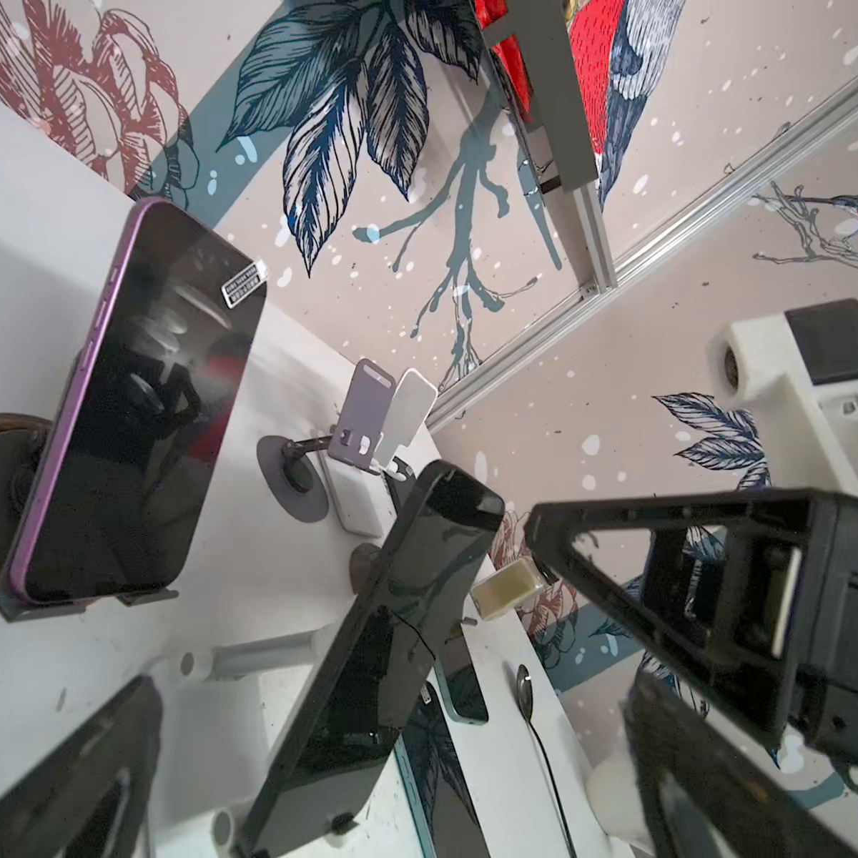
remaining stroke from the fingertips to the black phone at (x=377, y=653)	0.060 metres
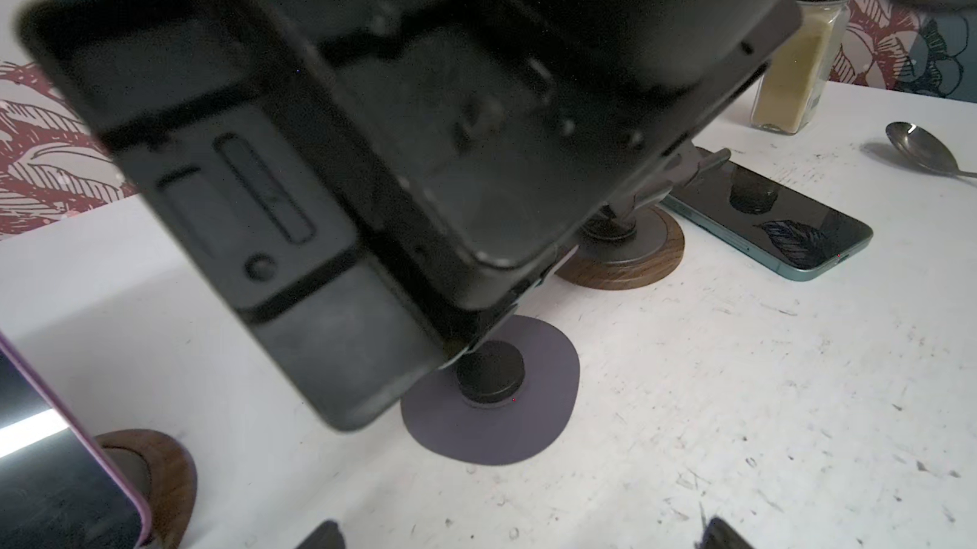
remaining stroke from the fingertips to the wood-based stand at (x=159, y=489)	0.049 metres
